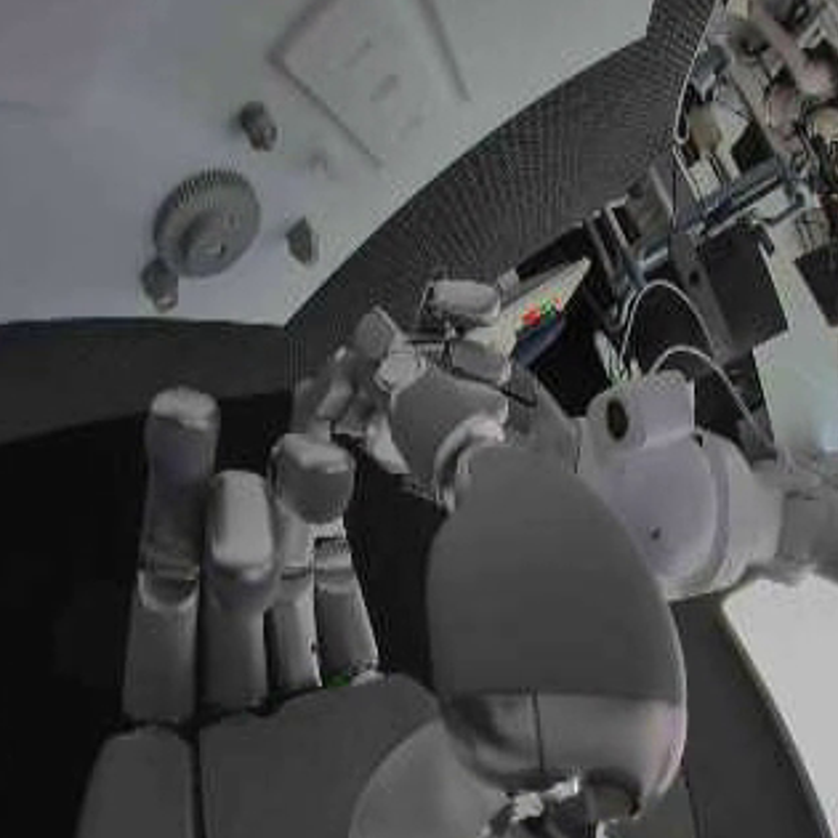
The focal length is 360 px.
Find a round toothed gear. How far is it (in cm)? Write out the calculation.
Location: (206, 222)
Opposite edges: (207, 171), (207, 275)
Size in the image = 275 - 171 = 104 px
True size ~ 4.7 cm
Depth = focal length * true size / size in the image = 360 * 4.7 / 104 = 16.3 cm
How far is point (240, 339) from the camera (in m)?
0.320
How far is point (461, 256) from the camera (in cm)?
42.3
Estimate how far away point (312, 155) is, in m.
0.172
